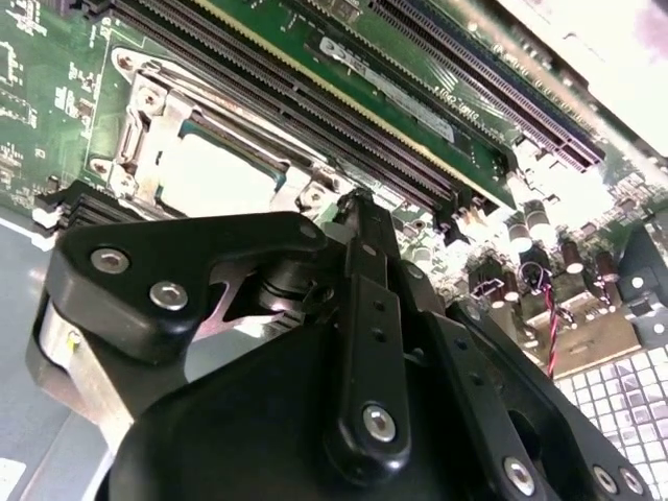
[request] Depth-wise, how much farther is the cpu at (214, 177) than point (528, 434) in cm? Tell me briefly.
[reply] The difference in camera distance, the cpu at (214, 177) minus point (528, 434), is 7 cm.
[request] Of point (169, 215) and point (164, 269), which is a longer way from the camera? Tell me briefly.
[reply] Between point (169, 215) and point (164, 269), the more distant from the lens is point (169, 215).
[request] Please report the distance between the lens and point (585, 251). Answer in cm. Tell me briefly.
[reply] In camera coordinates, point (585, 251) has a depth of 17 cm.
